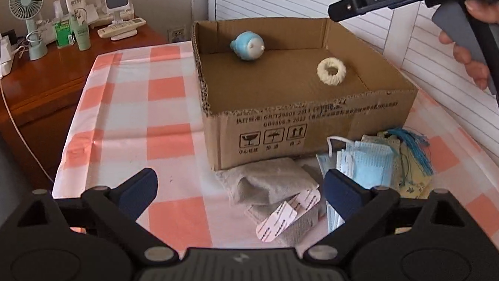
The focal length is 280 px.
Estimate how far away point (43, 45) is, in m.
0.605
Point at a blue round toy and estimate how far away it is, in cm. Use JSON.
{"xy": [249, 46], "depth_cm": 42.7}
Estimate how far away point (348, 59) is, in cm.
44.7
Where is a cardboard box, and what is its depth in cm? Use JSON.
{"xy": [243, 127], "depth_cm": 25.7}
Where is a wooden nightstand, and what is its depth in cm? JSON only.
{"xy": [43, 89], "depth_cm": 48.9}
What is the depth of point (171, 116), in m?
0.360
